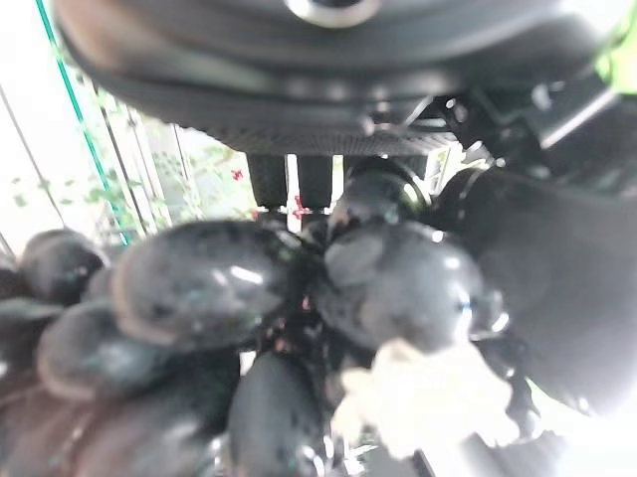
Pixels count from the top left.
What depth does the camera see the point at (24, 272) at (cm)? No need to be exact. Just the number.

7

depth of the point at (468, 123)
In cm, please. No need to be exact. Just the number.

6

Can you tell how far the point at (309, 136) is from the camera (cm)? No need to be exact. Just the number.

7

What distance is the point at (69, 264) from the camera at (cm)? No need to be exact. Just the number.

7

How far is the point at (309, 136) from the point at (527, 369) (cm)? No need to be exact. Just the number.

7

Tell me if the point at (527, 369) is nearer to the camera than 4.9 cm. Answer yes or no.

No.

